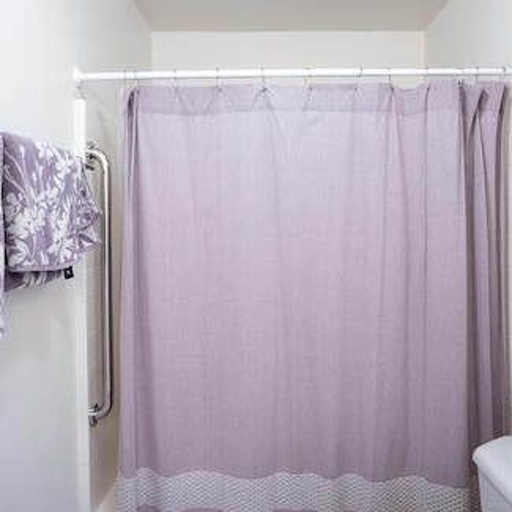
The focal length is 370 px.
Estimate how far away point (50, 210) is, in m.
0.851
